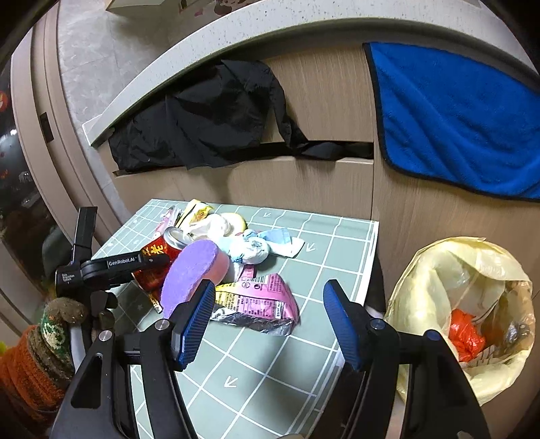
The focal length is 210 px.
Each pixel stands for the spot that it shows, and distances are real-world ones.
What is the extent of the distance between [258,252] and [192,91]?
0.931ft

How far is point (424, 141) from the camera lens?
176 millimetres

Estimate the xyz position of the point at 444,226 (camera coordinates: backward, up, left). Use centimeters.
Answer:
(-23.1, 0.4, -26.5)

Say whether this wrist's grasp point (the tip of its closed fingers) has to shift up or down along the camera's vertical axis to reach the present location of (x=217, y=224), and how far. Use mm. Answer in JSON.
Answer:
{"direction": "up", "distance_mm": 44}

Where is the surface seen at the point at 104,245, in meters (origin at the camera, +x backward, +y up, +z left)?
(-0.438, -0.046, 0.451)

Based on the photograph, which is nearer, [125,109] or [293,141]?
[293,141]

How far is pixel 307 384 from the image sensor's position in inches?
5.90

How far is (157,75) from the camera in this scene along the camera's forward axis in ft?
0.84

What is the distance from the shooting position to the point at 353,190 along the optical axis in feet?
0.93

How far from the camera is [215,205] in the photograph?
1.432ft

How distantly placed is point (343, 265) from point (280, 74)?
10.30 inches

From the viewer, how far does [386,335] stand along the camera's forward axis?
0.210 feet

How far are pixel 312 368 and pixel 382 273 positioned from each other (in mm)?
260

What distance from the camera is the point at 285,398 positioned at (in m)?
0.14

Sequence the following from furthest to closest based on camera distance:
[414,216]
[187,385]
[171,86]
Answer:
[171,86] > [414,216] > [187,385]

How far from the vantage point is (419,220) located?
0.819 ft

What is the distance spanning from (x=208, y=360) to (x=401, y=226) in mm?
319

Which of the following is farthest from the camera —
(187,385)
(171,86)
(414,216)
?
(171,86)

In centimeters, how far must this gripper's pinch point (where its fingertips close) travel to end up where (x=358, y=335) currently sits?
7.0

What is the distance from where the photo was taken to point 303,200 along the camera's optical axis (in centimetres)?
33.8

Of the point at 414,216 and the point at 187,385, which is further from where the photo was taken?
the point at 414,216

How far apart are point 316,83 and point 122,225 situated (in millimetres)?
935

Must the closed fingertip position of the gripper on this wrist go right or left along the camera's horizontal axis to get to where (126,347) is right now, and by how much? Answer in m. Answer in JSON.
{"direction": "left", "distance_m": 0.060}

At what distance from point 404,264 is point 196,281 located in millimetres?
334

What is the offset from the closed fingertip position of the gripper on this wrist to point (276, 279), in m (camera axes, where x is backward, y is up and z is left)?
(-0.086, -0.017, -0.007)

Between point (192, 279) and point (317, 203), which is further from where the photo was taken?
point (317, 203)

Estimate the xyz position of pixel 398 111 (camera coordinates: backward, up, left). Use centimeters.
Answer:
(-17.2, 13.2, -14.5)
